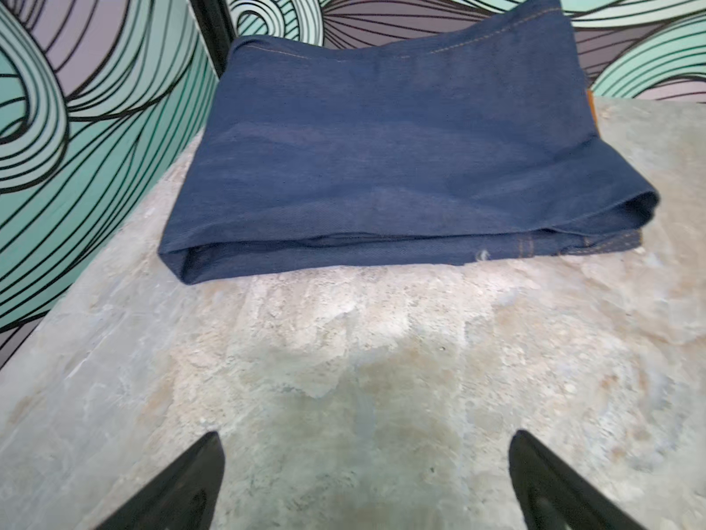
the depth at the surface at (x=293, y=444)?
0.146 metres.
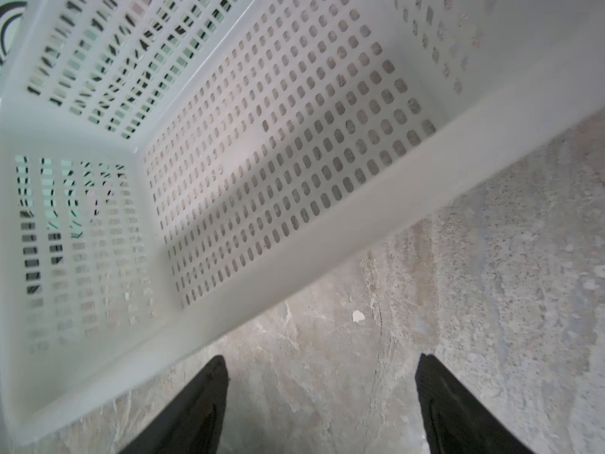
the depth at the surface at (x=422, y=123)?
0.149 metres.
